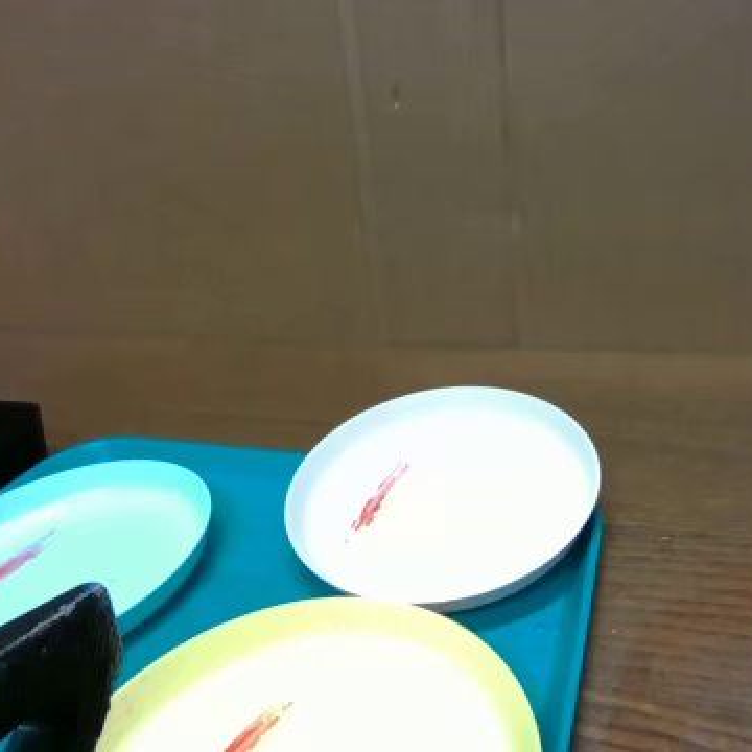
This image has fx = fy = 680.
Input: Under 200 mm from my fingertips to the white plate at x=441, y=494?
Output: No
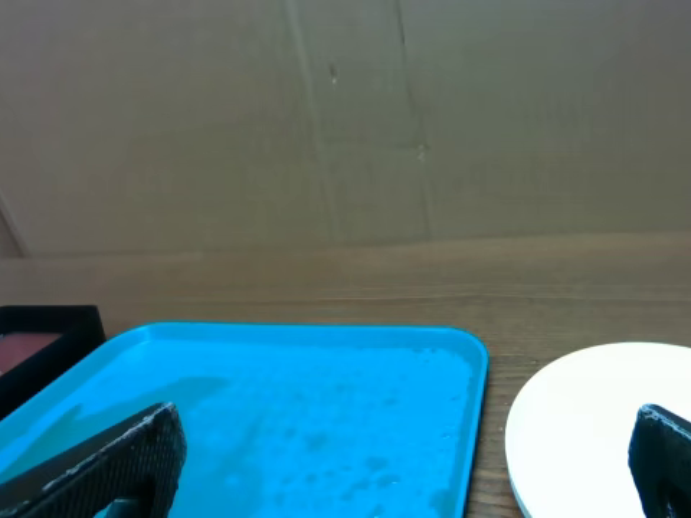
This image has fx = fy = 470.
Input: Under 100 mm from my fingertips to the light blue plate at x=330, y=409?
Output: No
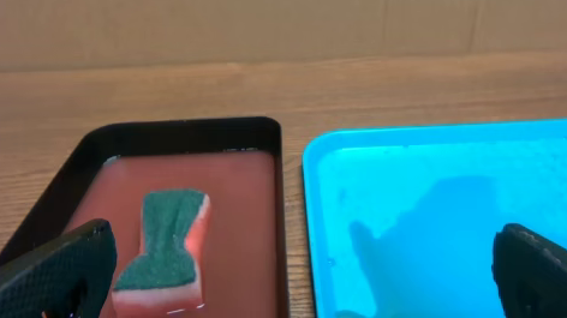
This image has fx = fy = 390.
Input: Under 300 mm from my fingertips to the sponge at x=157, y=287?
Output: Yes
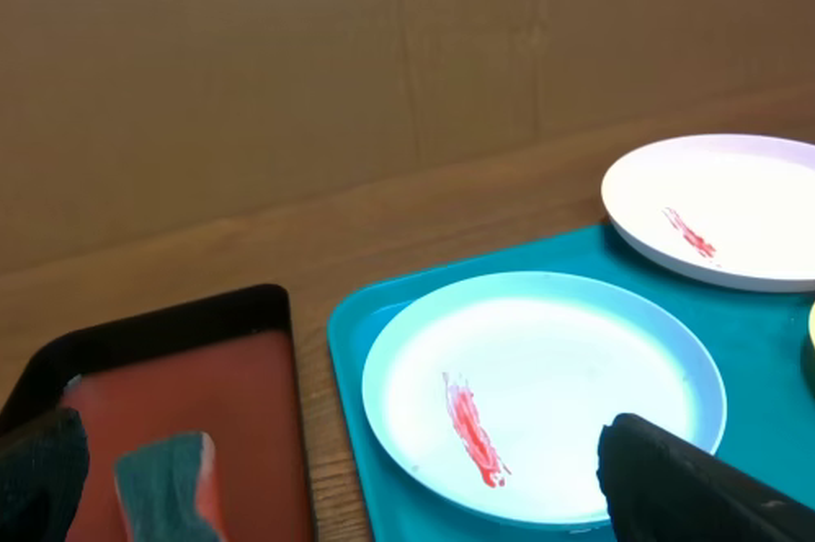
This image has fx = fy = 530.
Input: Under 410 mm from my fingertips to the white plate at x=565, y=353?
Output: Yes
